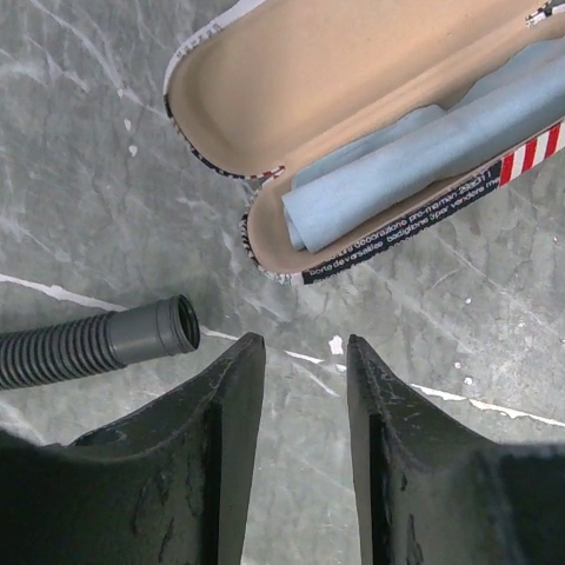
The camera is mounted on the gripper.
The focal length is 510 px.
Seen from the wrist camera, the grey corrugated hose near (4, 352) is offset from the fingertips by 12.8 cm to the left.
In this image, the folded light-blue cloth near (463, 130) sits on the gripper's right.
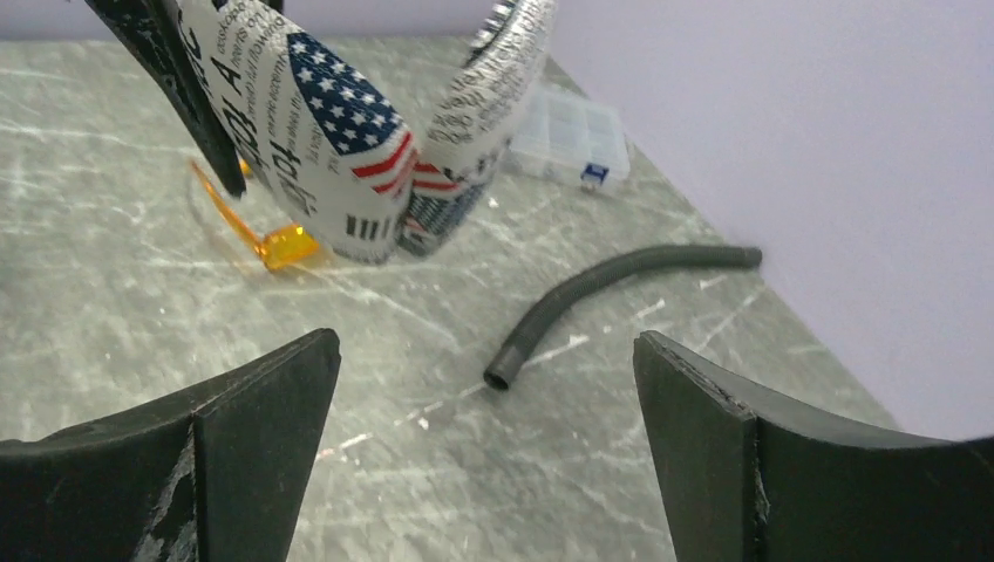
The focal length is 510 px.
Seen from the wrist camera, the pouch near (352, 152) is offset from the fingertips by 2.8 cm to the left.
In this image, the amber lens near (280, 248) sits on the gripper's left.
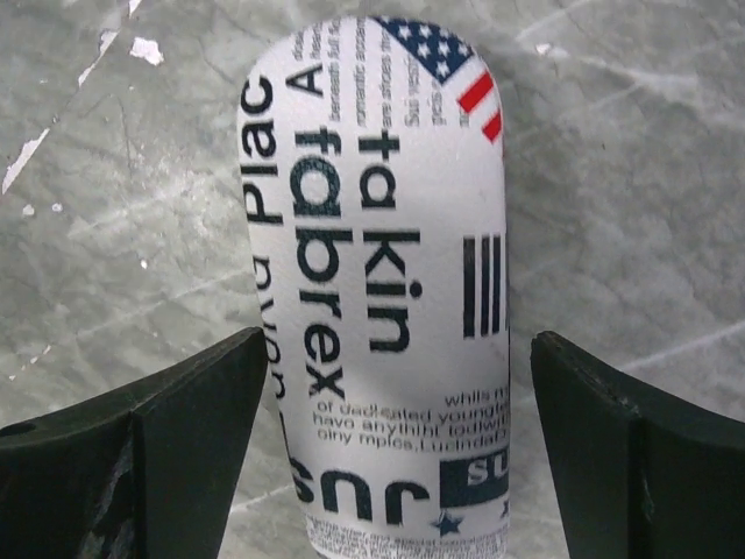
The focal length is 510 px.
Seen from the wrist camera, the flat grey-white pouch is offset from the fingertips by 0.2 cm to the left.
